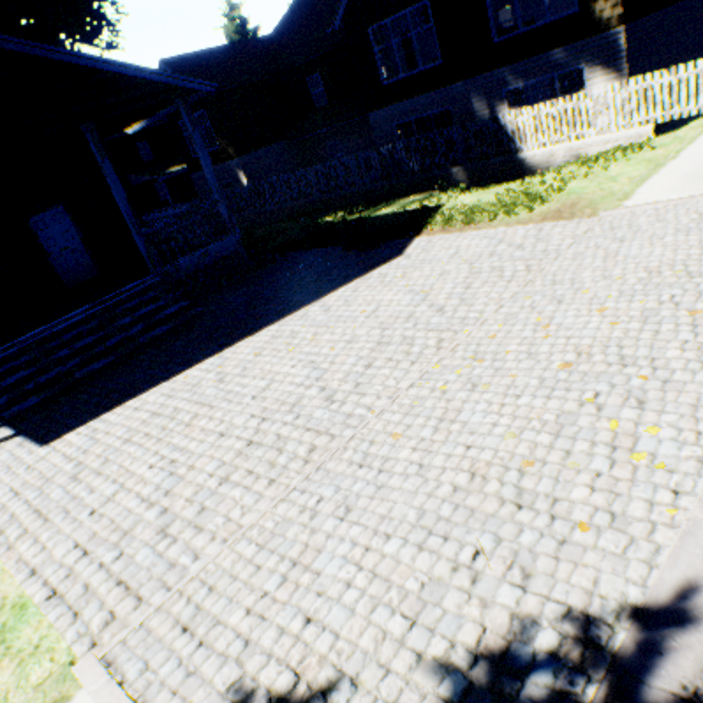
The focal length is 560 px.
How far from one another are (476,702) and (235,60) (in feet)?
116

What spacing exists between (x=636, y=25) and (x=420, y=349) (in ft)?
53.6

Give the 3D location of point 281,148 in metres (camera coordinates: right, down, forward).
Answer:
(-4.16, -11.70, 33.42)

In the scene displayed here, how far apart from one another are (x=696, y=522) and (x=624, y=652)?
1.12 m

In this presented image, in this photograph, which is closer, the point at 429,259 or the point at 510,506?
the point at 510,506

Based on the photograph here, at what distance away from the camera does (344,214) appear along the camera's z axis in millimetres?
18991

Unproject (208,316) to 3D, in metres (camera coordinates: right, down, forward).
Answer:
(-3.22, -0.77, 12.61)

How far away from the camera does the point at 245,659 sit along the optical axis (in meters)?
3.68

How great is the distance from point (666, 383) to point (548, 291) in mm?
2980

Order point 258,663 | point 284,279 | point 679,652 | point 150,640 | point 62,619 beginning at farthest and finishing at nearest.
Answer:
1. point 284,279
2. point 62,619
3. point 150,640
4. point 258,663
5. point 679,652

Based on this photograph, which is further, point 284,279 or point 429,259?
point 284,279

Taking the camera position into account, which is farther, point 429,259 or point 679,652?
point 429,259

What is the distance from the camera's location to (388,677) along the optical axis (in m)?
3.27

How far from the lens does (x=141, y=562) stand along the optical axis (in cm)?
511

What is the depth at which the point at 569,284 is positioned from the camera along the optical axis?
25.6 feet

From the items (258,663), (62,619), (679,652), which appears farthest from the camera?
(62,619)

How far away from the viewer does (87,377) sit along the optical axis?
11.0 m

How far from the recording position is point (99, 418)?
8.93 metres

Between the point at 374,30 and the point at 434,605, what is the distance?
25359 mm

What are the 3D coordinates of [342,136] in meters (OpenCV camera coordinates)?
(-0.56, -11.98, 32.41)

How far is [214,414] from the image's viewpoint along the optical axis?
7.65 metres

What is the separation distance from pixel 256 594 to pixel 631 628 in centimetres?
258

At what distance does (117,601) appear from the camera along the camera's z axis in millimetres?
4716
